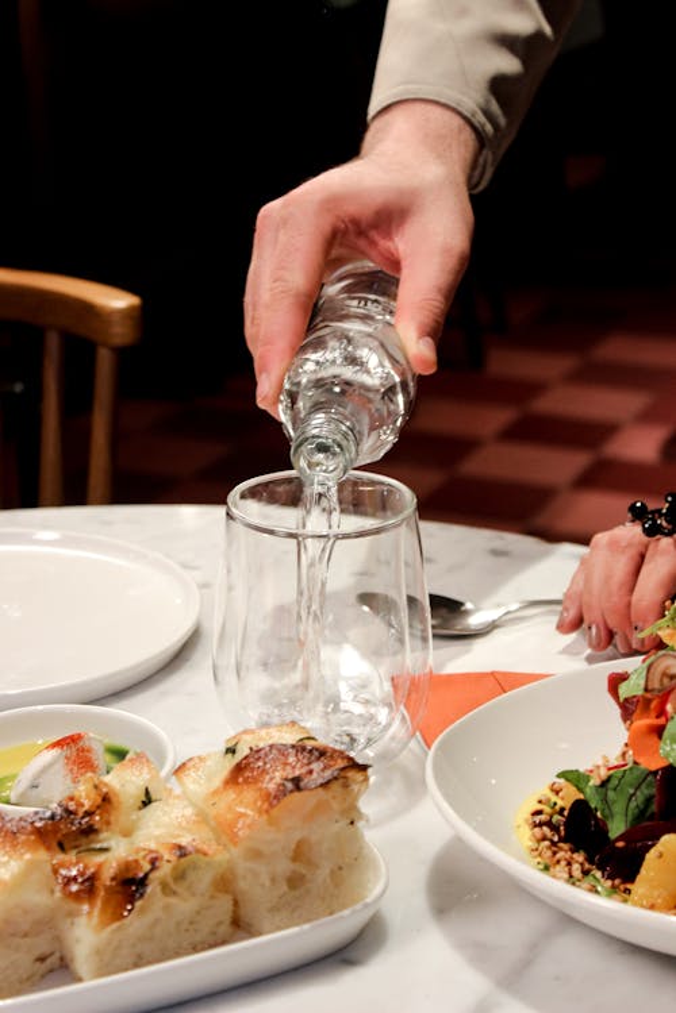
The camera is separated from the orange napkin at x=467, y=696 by 1031 millimeters.
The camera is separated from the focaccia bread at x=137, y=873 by 813 millimeters.
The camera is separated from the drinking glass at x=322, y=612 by 944 millimeters.
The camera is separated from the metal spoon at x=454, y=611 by 1126 millimeters.
